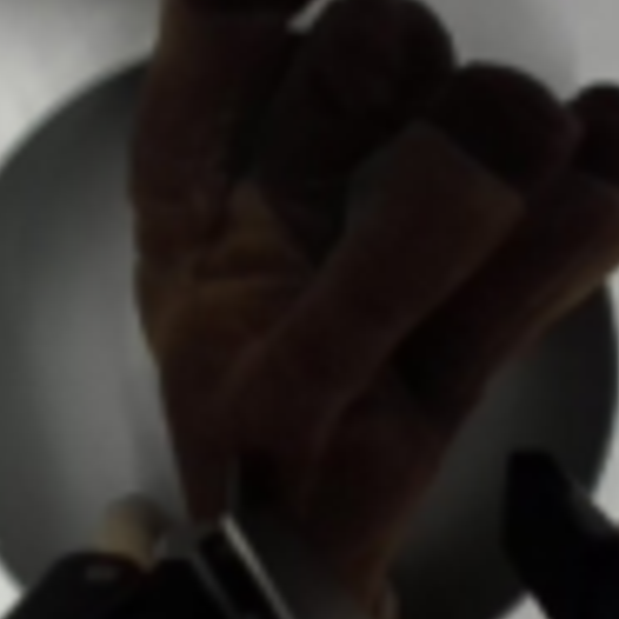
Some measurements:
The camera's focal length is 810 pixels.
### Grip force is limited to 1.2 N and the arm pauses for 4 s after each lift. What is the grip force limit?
1.2 N

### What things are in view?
A dark brown object with thick elongated parts, a round grey dish-like shape, a pale surface and dark gripper parts.

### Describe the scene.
A dark brown, lumpy object with several thick, elongated parts fills much of the view. Behind it is a round grey shape like a bowl or plate on a pale surface. Dark gripper parts show along the bottom edge.

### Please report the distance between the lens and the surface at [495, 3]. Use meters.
0.245 m

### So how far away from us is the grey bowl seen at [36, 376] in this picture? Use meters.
0.227 m

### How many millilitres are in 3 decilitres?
There are 300 millilitres in 3 decilitres.

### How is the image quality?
Dark and blurry.

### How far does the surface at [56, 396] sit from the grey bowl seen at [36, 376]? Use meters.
0.009 m

